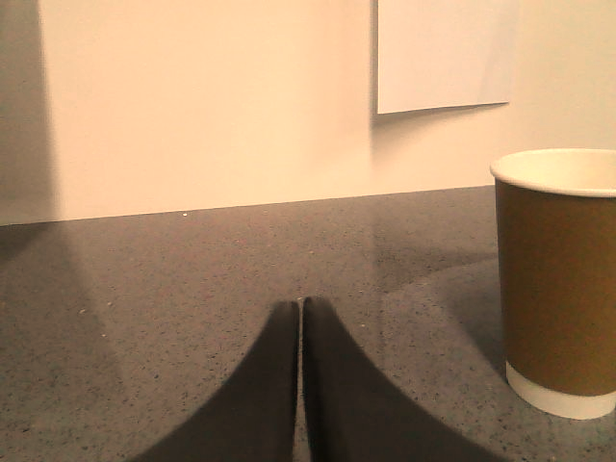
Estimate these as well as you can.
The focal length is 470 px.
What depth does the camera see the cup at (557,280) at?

0.232 m.

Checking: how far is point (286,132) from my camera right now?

0.633 m.

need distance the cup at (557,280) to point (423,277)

0.188 m.

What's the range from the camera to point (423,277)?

0.417 m.

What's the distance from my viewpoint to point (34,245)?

0.557 m.

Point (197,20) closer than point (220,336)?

No.

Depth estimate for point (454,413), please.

0.260 m.

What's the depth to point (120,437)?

0.258 m.

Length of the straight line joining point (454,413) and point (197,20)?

0.521 m.

